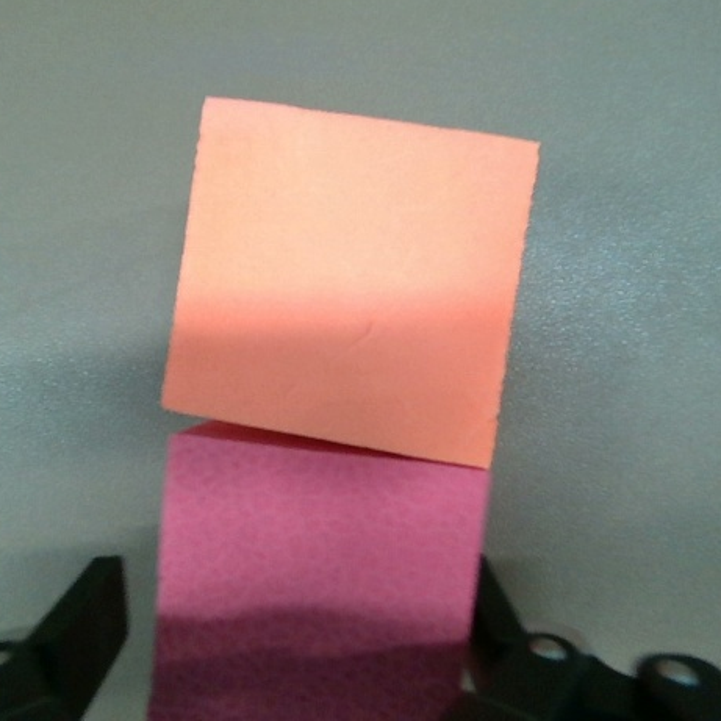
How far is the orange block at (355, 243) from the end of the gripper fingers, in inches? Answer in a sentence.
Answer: The gap between the jaw tips and the orange block at (355, 243) is about 3.9 in.
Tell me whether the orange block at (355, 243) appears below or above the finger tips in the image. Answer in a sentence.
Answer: In the image, the orange block at (355, 243) is above the finger tips.
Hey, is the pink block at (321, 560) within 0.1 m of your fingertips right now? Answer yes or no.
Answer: Yes.
